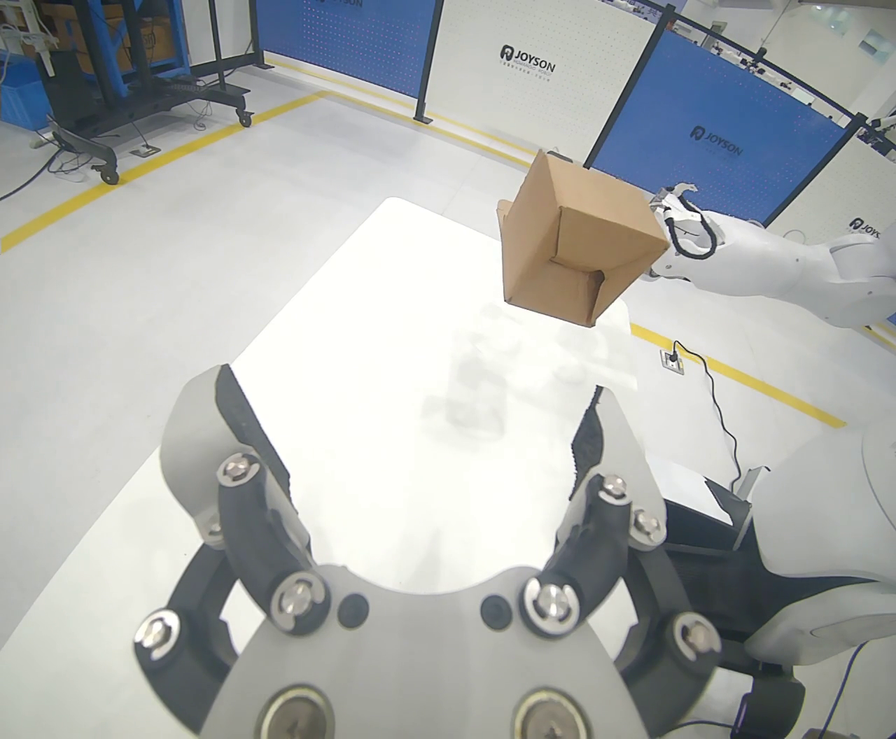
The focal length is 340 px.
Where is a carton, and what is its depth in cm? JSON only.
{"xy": [574, 245], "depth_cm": 21.6}
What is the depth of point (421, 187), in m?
2.050
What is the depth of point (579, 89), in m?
2.284
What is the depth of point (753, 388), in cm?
168.9
